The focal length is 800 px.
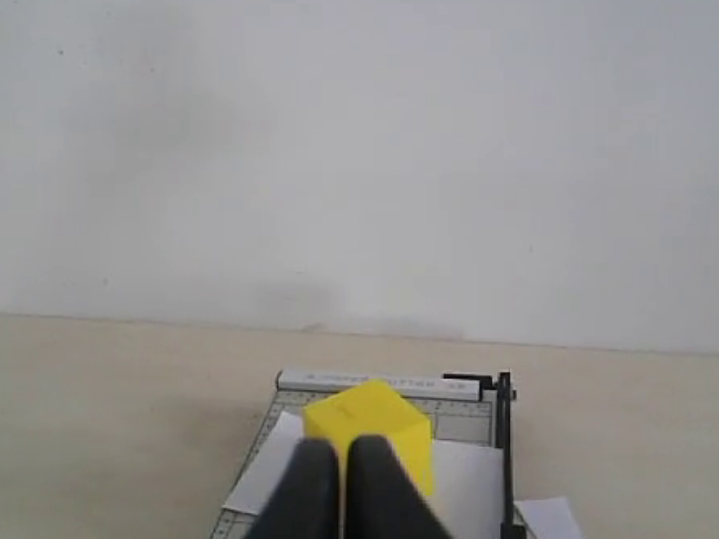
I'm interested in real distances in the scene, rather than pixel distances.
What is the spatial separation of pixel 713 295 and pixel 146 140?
0.539 metres

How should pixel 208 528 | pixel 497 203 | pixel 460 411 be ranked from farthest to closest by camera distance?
1. pixel 497 203
2. pixel 460 411
3. pixel 208 528

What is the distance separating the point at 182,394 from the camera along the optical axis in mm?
733

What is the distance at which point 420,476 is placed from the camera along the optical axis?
20.30 inches

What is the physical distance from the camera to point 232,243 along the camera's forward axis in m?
0.791

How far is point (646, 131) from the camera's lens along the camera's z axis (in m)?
0.664

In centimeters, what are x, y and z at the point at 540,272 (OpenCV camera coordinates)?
(16.7, 0.3, 74.3)

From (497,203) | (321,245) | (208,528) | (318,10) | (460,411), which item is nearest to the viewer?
(208,528)

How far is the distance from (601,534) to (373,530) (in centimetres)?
50.5

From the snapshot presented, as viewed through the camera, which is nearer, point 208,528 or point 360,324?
point 208,528

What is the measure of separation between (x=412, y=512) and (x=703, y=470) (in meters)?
0.577

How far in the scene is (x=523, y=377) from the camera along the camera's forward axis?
72.6 cm

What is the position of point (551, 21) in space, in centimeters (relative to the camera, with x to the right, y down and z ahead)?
(15.1, -19.5, 63.6)

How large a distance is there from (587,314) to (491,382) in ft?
0.512

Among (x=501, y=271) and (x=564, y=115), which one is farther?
(x=501, y=271)

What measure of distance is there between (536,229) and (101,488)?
1.404 ft

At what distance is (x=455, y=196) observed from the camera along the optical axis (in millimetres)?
723

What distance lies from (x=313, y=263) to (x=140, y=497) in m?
0.282

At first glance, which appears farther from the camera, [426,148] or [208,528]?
[426,148]

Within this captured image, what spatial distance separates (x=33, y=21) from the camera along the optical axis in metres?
0.723

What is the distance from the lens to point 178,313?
2.774 ft

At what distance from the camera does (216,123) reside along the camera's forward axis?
73.4 cm

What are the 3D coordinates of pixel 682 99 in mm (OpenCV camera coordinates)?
(257, -135, 647)
